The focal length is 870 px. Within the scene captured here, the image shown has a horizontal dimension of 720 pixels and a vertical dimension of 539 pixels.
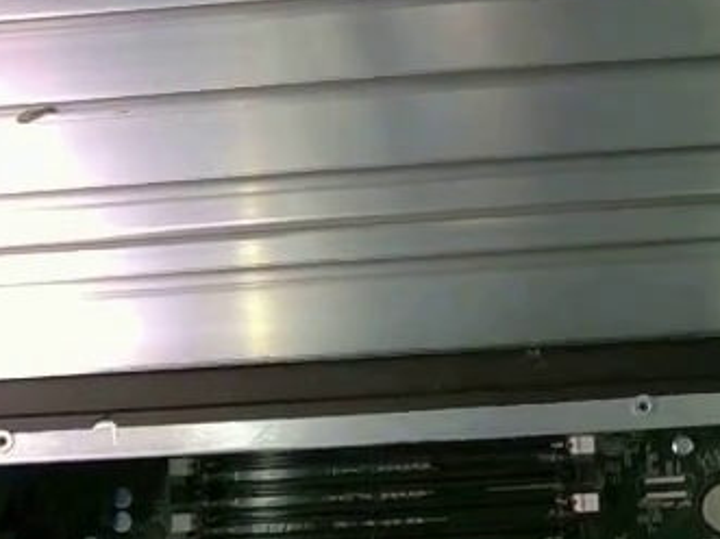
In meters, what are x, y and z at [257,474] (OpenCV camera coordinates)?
(-0.039, 0.079, 0.331)

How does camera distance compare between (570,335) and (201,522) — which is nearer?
(201,522)

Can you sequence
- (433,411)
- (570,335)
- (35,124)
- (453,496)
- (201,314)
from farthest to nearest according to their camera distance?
(35,124) → (201,314) → (570,335) → (453,496) → (433,411)

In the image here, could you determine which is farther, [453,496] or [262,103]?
[262,103]

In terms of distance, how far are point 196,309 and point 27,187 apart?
0.095m

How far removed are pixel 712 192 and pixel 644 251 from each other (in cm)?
3.9

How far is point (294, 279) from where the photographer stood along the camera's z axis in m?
0.377

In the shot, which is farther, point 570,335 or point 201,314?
point 201,314

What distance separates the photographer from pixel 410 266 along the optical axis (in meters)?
0.370

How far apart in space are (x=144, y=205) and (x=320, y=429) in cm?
23.1

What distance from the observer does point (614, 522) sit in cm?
31.0

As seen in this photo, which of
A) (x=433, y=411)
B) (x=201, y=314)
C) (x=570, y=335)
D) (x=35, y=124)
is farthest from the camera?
(x=35, y=124)

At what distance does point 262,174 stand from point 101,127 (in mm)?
76

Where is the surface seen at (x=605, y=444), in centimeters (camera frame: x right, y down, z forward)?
(9.3, 6.6, 31.6)

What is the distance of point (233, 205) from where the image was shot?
1.262ft

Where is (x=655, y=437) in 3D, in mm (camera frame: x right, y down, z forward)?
(112, 64, 314)

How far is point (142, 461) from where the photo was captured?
1.113 ft

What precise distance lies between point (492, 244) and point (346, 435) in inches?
7.78

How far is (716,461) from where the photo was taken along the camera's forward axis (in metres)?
0.309

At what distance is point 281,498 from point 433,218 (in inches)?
5.22

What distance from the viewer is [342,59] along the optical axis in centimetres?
38.8

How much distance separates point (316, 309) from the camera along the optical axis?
14.70 inches

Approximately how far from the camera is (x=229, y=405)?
0.187 metres
